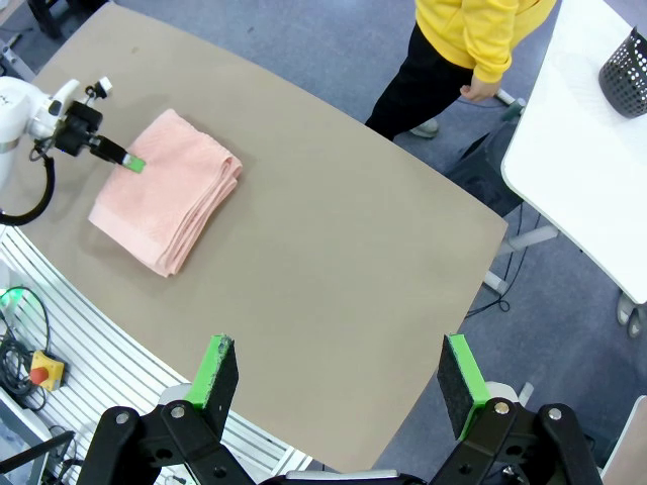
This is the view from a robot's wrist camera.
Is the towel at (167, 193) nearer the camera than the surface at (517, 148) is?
Yep

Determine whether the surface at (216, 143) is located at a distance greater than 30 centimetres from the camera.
Yep

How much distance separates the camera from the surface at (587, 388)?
154.6 centimetres

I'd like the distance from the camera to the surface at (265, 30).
173.6 centimetres

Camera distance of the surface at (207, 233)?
65.3 centimetres

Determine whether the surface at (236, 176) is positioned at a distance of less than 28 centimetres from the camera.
Nope

